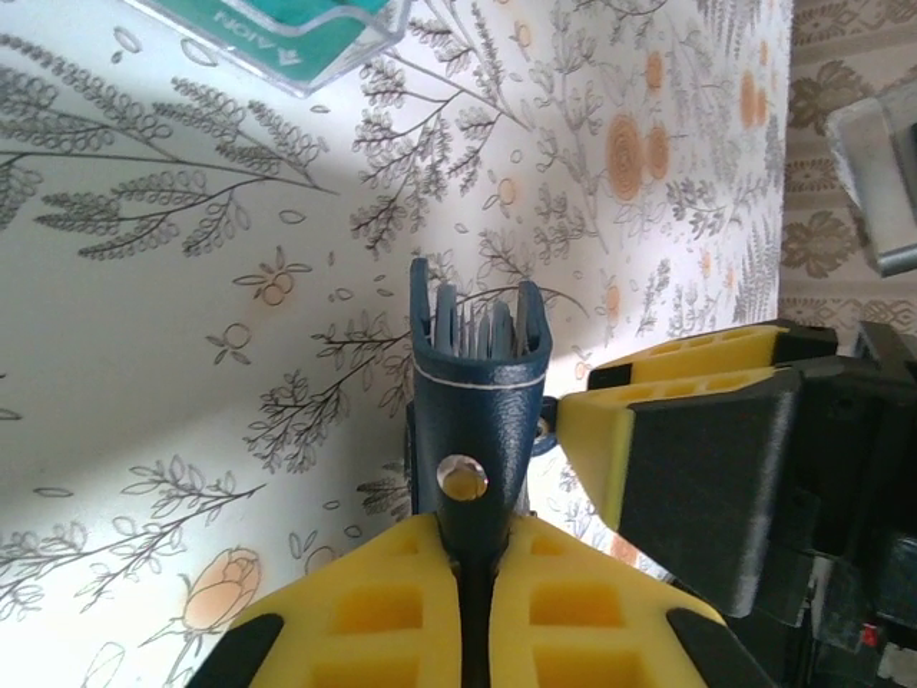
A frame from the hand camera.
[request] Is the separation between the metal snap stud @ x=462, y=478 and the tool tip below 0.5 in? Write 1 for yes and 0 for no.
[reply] 0
